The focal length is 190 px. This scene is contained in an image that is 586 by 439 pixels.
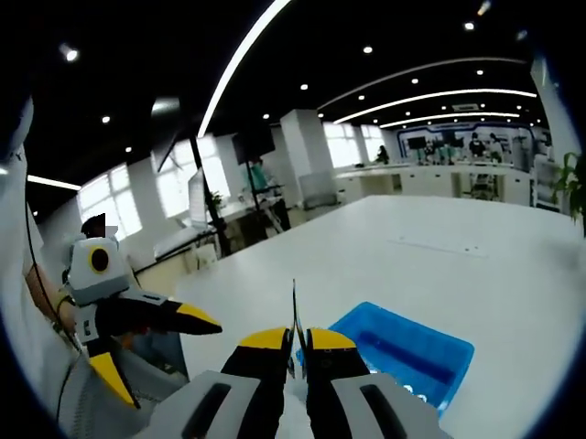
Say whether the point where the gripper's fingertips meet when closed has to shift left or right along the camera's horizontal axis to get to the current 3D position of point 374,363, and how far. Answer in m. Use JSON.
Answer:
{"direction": "right", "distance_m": 0.095}

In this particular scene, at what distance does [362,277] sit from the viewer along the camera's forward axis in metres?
0.384

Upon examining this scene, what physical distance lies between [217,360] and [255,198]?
5.674ft

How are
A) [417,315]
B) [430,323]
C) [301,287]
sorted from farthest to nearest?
[301,287], [417,315], [430,323]

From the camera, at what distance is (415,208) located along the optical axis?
0.708 m

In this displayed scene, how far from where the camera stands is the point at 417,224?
21.85 inches

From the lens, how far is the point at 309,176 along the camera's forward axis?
98.41 inches

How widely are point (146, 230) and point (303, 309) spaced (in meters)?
4.268

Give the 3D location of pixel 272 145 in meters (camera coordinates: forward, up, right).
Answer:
(1.709, 0.849, -0.221)

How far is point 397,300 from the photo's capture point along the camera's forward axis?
11.25 inches

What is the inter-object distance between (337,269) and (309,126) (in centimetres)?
407.3

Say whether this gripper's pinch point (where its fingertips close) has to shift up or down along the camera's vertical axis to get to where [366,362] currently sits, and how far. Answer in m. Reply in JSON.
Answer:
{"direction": "down", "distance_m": 0.100}

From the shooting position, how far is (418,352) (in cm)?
16.5

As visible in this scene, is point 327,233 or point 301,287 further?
point 327,233

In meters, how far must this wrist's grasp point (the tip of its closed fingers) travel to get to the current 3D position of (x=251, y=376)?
0.075

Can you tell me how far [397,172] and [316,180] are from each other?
1225 millimetres

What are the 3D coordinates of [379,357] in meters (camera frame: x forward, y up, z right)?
(0.193, -0.157, 0.107)

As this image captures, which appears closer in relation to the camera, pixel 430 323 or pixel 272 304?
pixel 430 323

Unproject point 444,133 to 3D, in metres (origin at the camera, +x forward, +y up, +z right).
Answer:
(3.529, 2.723, 4.038)

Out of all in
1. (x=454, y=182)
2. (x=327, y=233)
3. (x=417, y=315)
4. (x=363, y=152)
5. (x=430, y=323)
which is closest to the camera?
(x=430, y=323)

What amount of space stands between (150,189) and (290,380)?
4.402 metres

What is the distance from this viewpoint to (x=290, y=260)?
0.550 m

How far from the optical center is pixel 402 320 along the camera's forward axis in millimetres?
186

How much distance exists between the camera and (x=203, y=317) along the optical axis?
0.509 ft

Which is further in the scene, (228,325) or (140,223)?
(140,223)

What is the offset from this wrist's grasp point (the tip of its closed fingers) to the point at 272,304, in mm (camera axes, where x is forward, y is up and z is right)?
(244, -79, -50)

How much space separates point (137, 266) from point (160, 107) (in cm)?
402.4
